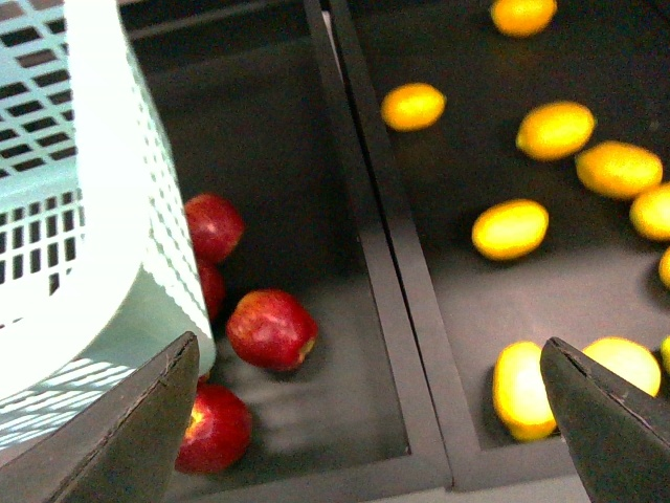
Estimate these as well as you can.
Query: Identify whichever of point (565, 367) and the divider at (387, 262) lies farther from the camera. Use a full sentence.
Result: Of point (565, 367) and the divider at (387, 262), the more distant from the viewpoint is the divider at (387, 262).
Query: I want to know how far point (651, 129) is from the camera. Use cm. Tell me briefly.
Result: The camera sees point (651, 129) at a depth of 51.8 centimetres.
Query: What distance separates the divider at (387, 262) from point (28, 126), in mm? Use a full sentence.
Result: The distance from the divider at (387, 262) to point (28, 126) is 317 millimetres.
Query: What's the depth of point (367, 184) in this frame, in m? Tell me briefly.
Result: Point (367, 184) sits 0.452 metres from the camera.
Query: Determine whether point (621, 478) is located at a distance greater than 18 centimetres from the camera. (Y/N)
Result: N
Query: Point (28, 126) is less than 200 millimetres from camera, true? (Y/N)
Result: N
